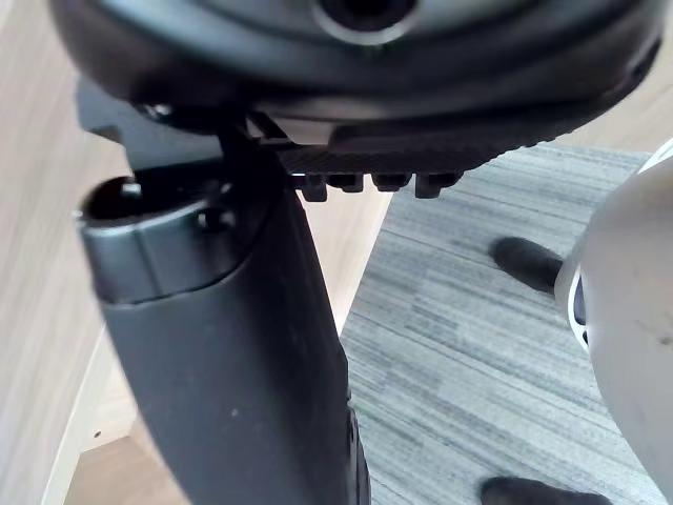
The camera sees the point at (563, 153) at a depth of 57.3 cm.
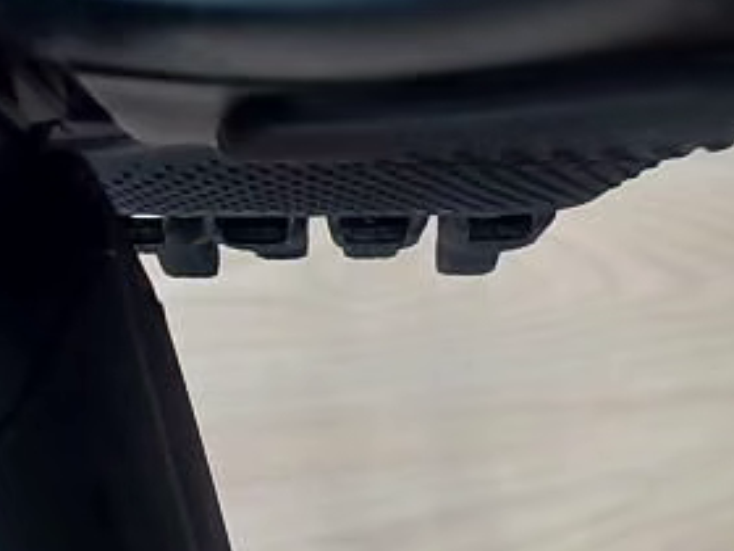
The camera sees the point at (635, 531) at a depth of 54.7 cm.
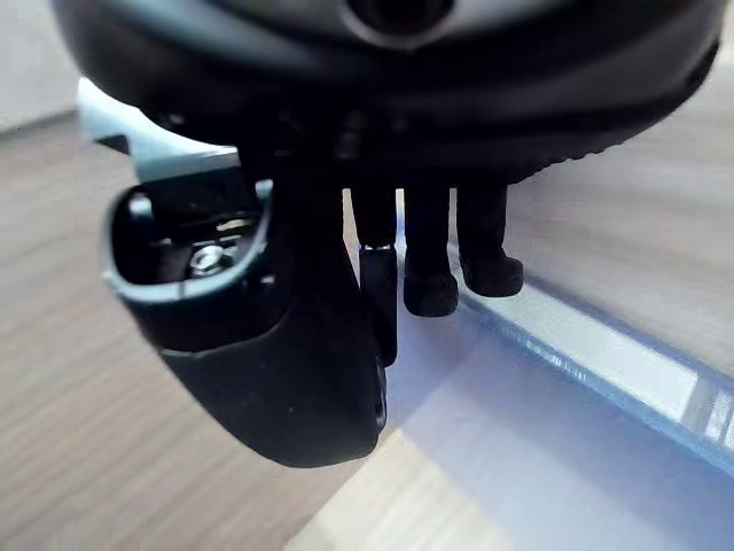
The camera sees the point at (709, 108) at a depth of 9.9 cm.
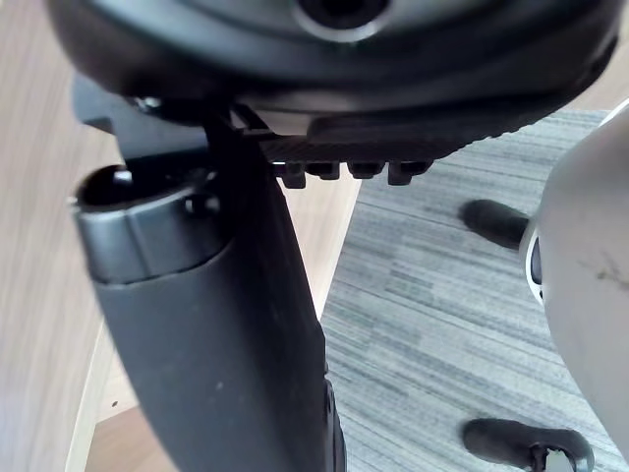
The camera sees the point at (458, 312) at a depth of 58.6 cm.
